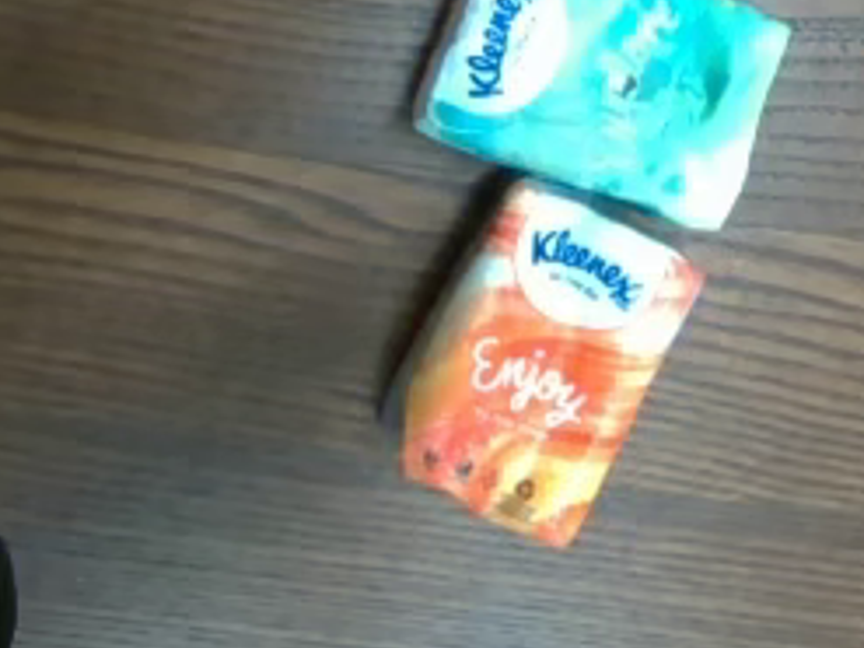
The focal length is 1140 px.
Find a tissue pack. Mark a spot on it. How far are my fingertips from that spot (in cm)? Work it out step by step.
Where the fingertips would meet: at (518, 579), depth ≈ 9.5 cm
Tissue pack: at (606, 64), depth ≈ 25.7 cm
Forward = object depth - fingertip depth = 25.7 - 9.5 = 16.2 cm
Right of the fingertips ≈ 1.8 cm
Down from the fingertips ≈ -5.9 cm
Total distance = sqrt(forward^2 + right^2 + down^2) = sqrt(16.2^2 + 1.8^2 + (-5.9)^2) = 17.3 cm
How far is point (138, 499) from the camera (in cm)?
28.1
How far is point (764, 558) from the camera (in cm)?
30.6
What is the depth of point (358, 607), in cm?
29.2
